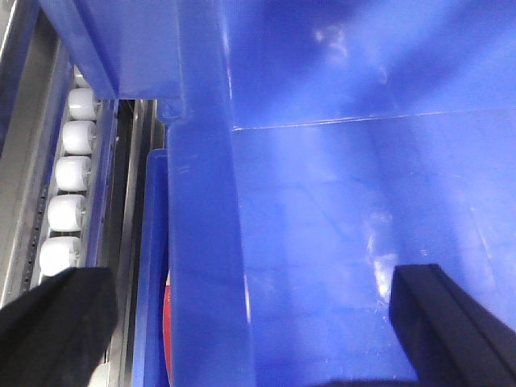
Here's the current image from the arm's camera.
Should a rope on the rollers be pulled leftwards to centre it in the frame?

No.

If this image were split down the middle into two tiles, which tile would lack the rollers, left or right?

Right.

